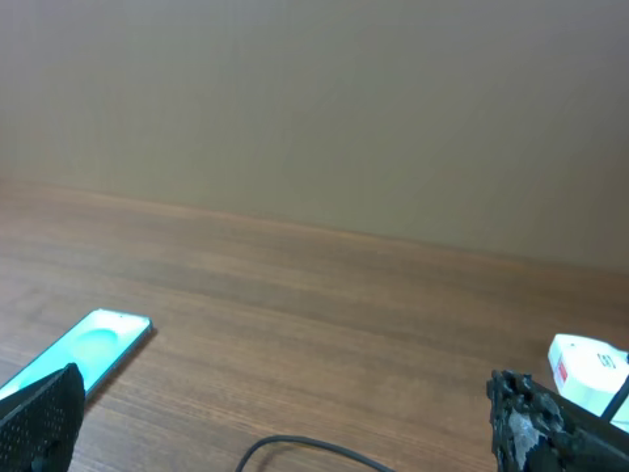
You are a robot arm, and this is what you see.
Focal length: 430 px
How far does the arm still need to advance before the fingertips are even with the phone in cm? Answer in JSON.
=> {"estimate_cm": 23.4}
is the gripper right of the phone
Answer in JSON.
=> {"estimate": true}
